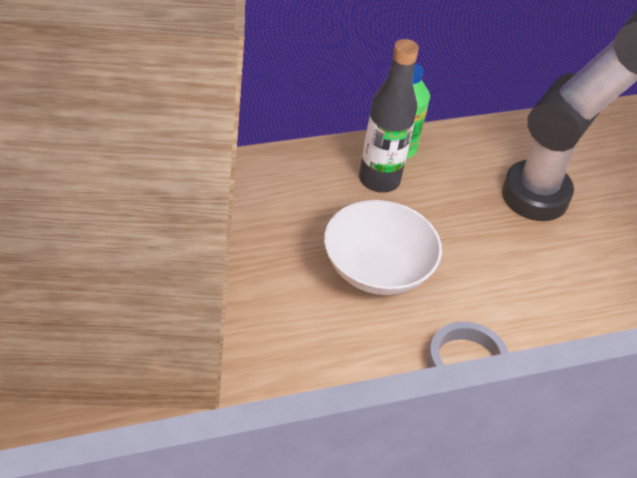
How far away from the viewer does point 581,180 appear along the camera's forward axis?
62.60 inches

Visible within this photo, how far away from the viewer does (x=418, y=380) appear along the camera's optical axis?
28.41 inches

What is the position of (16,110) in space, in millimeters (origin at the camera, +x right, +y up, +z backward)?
(-254, 108, -922)

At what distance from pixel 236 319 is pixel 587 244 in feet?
1.638

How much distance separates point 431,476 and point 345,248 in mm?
656

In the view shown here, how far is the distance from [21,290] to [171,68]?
0.330 metres

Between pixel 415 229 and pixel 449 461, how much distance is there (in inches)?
26.59

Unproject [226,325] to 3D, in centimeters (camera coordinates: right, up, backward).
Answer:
(-11.3, -10.5, -134.9)

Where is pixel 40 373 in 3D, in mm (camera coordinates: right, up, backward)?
(-305, -148, -1204)

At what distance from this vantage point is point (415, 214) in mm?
1442

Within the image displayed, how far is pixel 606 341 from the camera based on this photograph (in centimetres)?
76.1

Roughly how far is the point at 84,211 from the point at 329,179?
0.574 metres

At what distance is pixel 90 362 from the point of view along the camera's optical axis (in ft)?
3.910

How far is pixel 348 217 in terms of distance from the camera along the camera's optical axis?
1443 mm

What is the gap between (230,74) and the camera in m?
0.900

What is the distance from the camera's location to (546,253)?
4.878ft

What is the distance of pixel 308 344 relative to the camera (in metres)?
1.343
